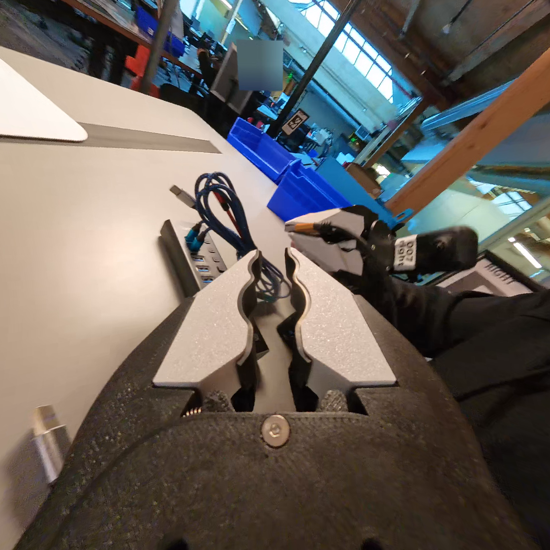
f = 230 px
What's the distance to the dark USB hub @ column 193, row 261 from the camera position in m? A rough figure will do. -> 0.23
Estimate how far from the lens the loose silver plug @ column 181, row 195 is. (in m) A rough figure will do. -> 0.17
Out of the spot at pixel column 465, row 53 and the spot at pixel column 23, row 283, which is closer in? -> spot at pixel column 23, row 283
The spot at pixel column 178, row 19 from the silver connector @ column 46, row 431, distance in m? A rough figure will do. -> 3.25
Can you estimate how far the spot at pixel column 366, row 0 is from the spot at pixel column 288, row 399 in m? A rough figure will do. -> 6.83
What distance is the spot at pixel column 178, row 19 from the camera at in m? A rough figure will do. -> 2.12
